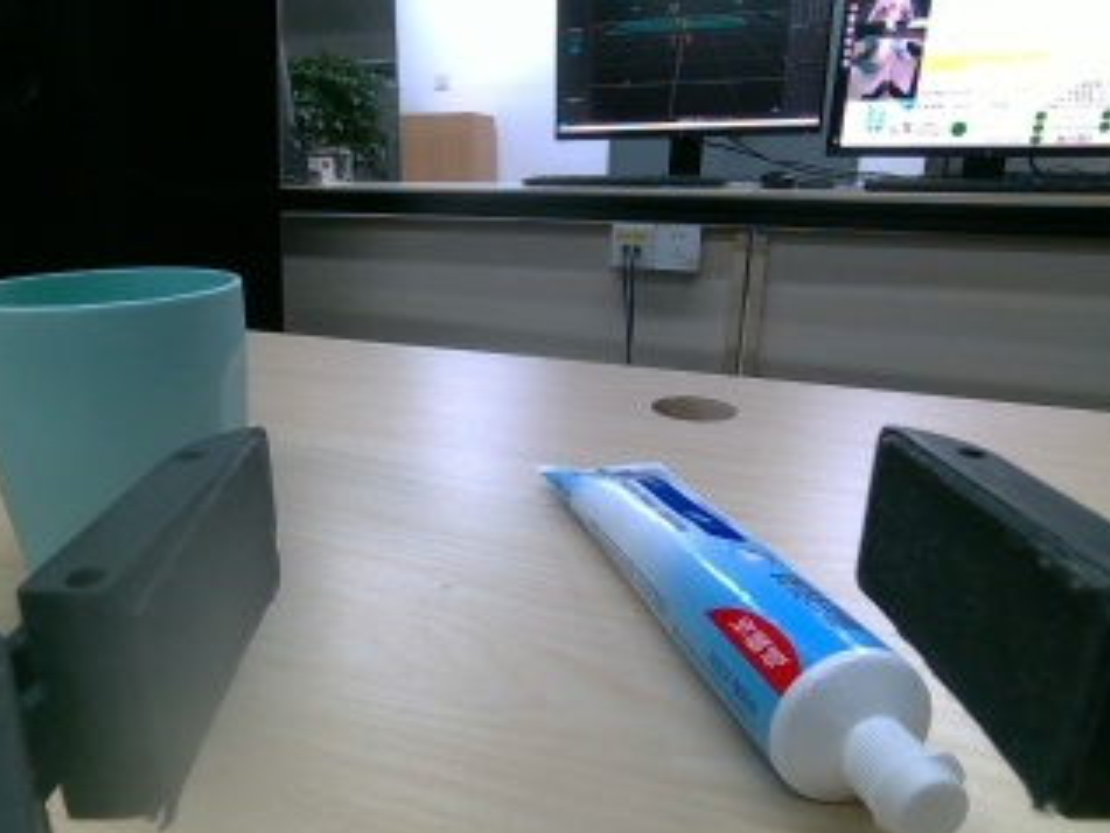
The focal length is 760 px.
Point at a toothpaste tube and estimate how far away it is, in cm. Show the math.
Pixel: (733, 614)
Endpoints: (716, 684), (815, 585)
Apparent size = √((815 − 716)² + (684 − 585)²) = 140 px
Physical size ≈ 3.5 cm
Distance from the camera = focal length × physical size / apparent size = 760 × 3.5 / 140 = 19.0 cm
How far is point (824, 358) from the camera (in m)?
1.393
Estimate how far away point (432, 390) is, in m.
0.483
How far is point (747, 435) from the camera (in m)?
0.399
